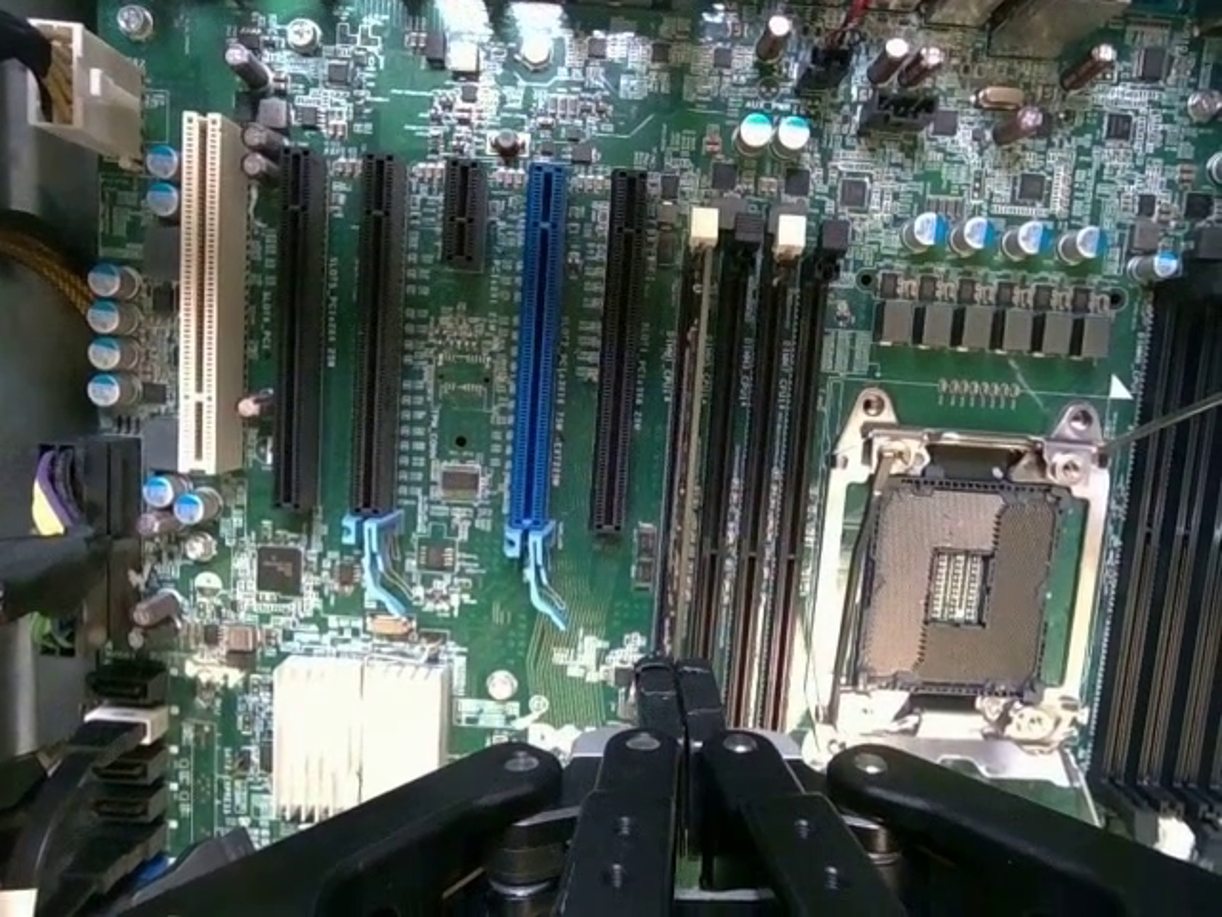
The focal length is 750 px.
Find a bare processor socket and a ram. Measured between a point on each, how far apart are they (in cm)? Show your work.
Bare processor socket: at (965, 575), depth ≈ 20.0 cm
Ram: at (692, 440), depth ≈ 19.6 cm
Difference across the image ≈ 8.2 cm
Depth difference = 20.0 − 19.6 = 0.4 cm
Total distance = √(difference across the image² + depth difference²) = √(8.2² + 0.4²) = 8.2 cm
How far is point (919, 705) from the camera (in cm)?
20.2
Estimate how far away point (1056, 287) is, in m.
0.193
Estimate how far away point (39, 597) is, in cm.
13.6
